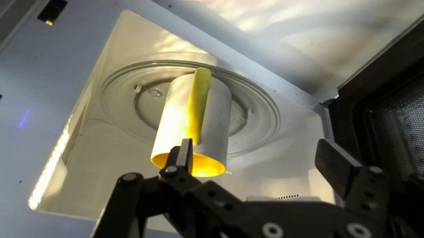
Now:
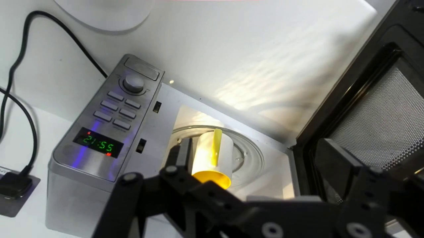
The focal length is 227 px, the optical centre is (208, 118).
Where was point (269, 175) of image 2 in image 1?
[284, 143]
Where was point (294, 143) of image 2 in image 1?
[334, 96]
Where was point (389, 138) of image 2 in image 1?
out of view
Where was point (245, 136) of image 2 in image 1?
[253, 83]
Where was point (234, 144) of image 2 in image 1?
[233, 96]
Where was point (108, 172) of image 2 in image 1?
out of view
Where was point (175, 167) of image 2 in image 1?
on the gripper
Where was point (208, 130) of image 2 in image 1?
[186, 71]
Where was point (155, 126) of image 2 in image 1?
[40, 57]
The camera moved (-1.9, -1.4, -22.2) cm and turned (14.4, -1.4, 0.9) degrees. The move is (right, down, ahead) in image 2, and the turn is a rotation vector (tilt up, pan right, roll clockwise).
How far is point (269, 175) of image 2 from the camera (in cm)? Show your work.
In image 1: (284, 143)
Lens distortion: small
With the camera's turn undone = (284, 143) rotated by (-14.4, 1.4, -0.9) degrees = (296, 203)
Parallax in y = 203 - 175 = 28 px
Pixels from centre = 203 - 118 = 85 px
Depth = (focal length * move down - pixels from centre * move ahead) / parallax = (227 * (-1.4) - 85 * (-22.2)) / 28 = (-317.8 - (-1887)) / 28 = 1569.2 / 28 = 56.0 cm
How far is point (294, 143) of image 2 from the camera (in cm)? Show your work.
In image 1: (334, 96)
Lens distortion: small
With the camera's turn undone = (334, 96) rotated by (-14.4, 1.4, -0.9) degrees = (342, 151)
Parallax in x = 342 - 294 = 48 px
Pixels from centre = 342 - 208 = 134 px
Depth = (focal length * move right - pixels from centre * move ahead) / parallax = (227 * (-1.9) - 134 * (-22.2)) / 48 = (-431.3 - (-2974.8)) / 48 = 2543.5 / 48 = 53.0 cm
